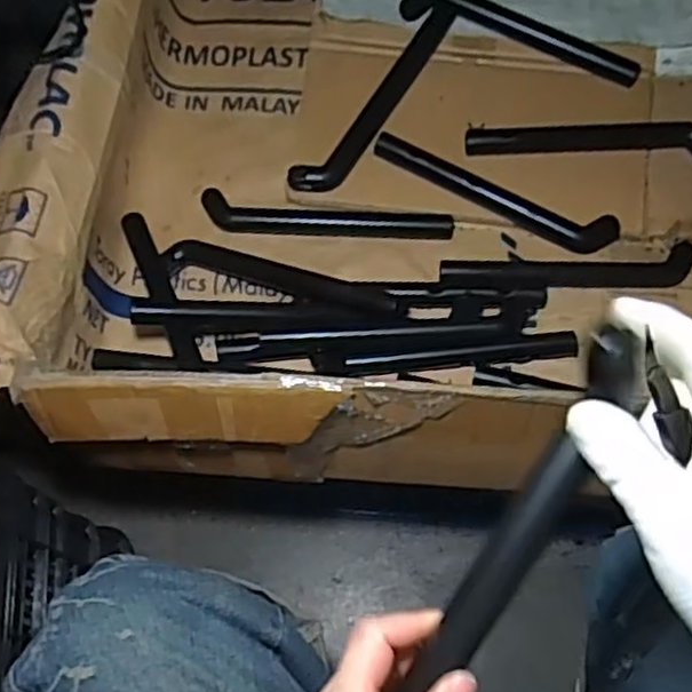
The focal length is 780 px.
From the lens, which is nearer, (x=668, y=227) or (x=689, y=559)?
(x=689, y=559)

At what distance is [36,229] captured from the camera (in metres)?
0.647

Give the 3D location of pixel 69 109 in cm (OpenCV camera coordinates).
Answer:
(-22.5, -18.6, 69.0)

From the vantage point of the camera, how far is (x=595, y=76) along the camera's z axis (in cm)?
82.7

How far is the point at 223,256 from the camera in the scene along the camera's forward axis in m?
0.769

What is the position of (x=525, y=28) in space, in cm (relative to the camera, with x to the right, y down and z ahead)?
(18.1, -30.8, 83.9)

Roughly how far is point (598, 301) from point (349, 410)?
0.967ft

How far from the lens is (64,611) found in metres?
0.467

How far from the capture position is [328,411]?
0.594 meters

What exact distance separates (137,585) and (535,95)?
2.038 feet

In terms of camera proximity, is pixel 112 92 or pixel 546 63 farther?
pixel 546 63

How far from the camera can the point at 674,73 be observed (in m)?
0.816

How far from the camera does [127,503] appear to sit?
90.9 cm

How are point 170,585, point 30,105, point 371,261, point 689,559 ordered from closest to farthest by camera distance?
1. point 689,559
2. point 170,585
3. point 30,105
4. point 371,261

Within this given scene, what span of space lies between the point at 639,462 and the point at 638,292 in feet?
1.648

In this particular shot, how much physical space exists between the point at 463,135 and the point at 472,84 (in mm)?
63

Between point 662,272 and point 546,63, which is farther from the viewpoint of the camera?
point 546,63

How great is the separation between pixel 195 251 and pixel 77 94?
0.158m

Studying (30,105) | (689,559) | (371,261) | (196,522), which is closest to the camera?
(689,559)

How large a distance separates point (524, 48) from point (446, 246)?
22.3cm

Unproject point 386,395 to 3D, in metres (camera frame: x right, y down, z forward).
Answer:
(0.031, 0.040, 0.589)

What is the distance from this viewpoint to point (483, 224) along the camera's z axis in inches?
30.82

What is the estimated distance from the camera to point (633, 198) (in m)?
0.779
